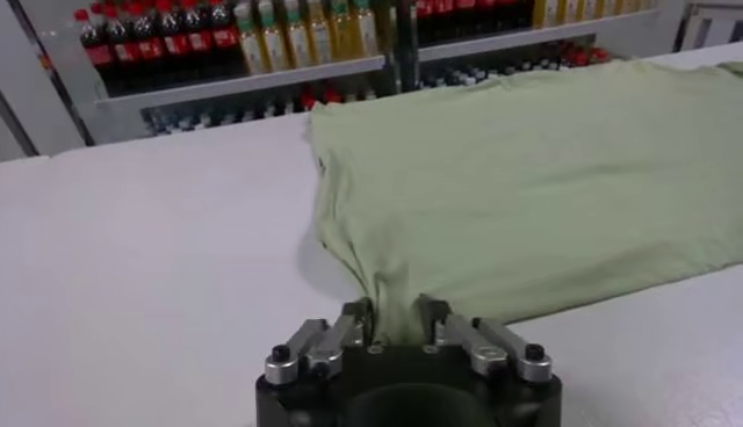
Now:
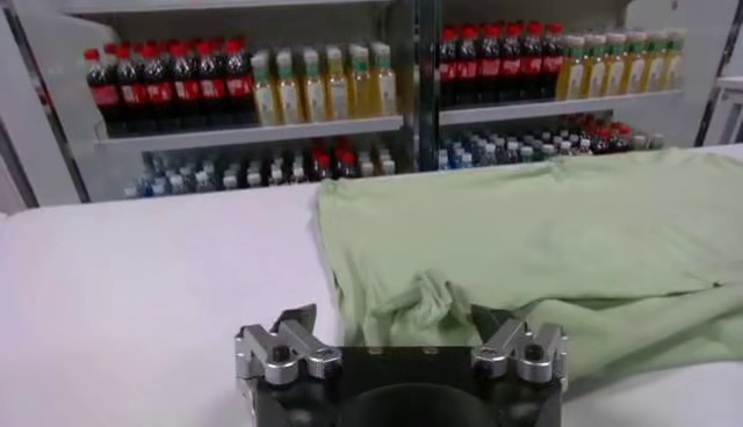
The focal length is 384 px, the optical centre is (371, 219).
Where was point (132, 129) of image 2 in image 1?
[130, 87]
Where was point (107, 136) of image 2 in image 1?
[107, 95]
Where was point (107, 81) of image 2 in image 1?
[100, 41]
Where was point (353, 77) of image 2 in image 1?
[334, 19]
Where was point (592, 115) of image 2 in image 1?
[572, 42]
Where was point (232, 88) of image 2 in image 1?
[219, 40]
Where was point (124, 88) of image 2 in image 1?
[117, 47]
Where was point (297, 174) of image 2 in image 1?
hidden
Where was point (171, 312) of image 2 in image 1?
[196, 207]
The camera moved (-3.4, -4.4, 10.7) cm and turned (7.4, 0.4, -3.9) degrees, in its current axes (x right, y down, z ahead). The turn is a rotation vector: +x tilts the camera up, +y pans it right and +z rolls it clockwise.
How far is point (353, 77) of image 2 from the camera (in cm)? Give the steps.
Match in image 1: (334, 19)
Lens distortion: small
Without the rotation = (334, 19) rotated by (-7.4, -0.4, 3.9) degrees = (345, 76)
Parallax in x = 345 - 353 = -8 px, too small to triangulate
Depth ≈ 113.9 cm
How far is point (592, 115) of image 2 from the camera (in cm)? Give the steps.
Match in image 1: (572, 42)
Lens distortion: small
Without the rotation = (572, 42) rotated by (-7.4, -0.4, 3.9) degrees = (569, 113)
Parallax in x = 569 - 592 = -23 px
Pixels from centre = 569 - 371 = 198 px
Depth = (focal length * move right - pixels from centre * move ahead) / parallax = (384 * (-3.4) - 198 * 10.7) / (-23) = (-1305.6 - 2118.6) / (-23) = -3424.2 / (-23) = 148.9 cm
